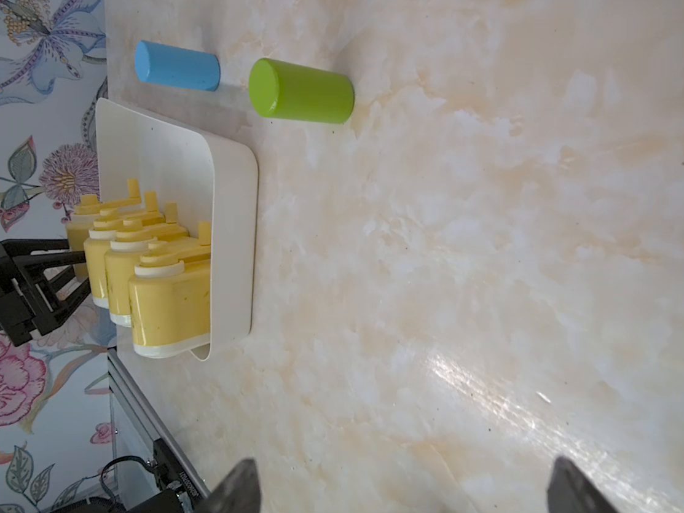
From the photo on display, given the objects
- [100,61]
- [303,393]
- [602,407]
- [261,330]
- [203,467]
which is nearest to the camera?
[602,407]

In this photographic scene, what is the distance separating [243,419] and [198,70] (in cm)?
30.7

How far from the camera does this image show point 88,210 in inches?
17.49

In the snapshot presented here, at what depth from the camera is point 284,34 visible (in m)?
0.31

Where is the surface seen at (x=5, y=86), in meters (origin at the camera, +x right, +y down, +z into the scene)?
(-0.401, -0.193, 0.568)

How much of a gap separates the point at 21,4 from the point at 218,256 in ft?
1.44

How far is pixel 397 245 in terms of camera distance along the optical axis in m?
0.25

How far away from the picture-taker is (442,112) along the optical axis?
0.22 metres

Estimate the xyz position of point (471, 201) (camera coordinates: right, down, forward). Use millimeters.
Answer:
(69, -27, 210)

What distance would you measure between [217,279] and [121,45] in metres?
0.34

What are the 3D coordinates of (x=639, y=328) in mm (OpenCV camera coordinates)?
(126, 28, 158)

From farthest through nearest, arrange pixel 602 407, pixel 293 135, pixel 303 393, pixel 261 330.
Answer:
pixel 261 330 → pixel 303 393 → pixel 293 135 → pixel 602 407

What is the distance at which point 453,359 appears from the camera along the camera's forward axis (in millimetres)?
232

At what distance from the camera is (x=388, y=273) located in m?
0.26

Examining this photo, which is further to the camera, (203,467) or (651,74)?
(203,467)

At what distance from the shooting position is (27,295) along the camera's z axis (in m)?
0.39

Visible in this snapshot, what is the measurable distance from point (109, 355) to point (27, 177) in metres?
0.29

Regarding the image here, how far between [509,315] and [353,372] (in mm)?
134

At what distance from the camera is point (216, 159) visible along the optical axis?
0.33 metres

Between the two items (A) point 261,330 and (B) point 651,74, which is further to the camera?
(A) point 261,330

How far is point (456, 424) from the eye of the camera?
23.7cm

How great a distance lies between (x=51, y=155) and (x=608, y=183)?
688mm

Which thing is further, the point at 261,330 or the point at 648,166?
the point at 261,330
